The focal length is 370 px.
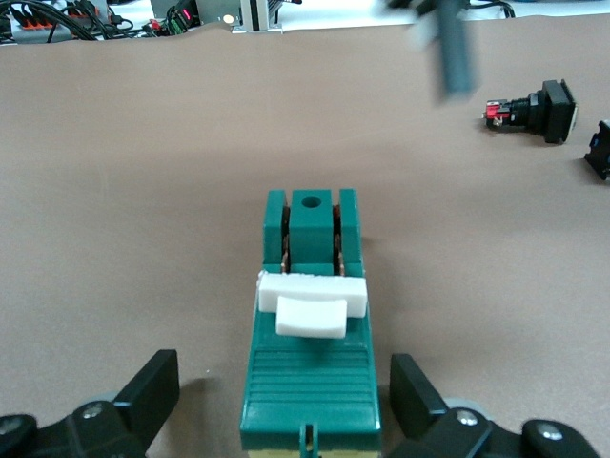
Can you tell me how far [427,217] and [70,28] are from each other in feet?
2.275

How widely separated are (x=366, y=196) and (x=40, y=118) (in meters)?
0.344

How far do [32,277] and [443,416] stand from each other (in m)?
0.214

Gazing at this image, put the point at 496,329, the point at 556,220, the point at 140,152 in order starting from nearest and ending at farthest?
the point at 496,329
the point at 556,220
the point at 140,152

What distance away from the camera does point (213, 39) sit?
1.882 ft

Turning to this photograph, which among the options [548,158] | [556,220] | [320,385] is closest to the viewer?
[320,385]

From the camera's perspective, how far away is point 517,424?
134mm

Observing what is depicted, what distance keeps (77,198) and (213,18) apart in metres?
0.547

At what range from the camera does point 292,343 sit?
0.419ft

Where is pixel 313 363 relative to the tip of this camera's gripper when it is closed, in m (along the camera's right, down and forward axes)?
(0.012, -0.019, -0.042)

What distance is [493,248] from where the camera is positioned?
203mm

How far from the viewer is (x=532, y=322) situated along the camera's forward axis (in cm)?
16.7

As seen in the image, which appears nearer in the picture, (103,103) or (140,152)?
(140,152)

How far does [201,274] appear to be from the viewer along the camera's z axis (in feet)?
0.647

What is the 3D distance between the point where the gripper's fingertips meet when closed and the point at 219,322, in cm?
3.8

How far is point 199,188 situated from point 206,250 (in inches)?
2.62

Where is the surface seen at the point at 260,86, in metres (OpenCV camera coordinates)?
(-0.053, -0.163, 0.410)

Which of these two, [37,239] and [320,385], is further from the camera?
[37,239]

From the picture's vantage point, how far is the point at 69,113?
376 millimetres

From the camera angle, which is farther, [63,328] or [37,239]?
[37,239]

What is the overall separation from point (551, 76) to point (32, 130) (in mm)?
536

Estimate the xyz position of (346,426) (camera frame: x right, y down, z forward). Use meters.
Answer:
(0.011, 0.056, 0.107)

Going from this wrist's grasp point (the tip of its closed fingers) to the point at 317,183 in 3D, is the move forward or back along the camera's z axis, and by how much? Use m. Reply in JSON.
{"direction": "forward", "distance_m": 0.095}

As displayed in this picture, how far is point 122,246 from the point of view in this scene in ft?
0.710

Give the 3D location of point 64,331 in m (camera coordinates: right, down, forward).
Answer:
(-0.115, 0.046, 0.172)

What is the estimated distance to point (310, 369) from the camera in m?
0.120

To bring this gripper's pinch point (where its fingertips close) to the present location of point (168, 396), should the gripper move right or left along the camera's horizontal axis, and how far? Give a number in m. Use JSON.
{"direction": "left", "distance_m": 0.043}
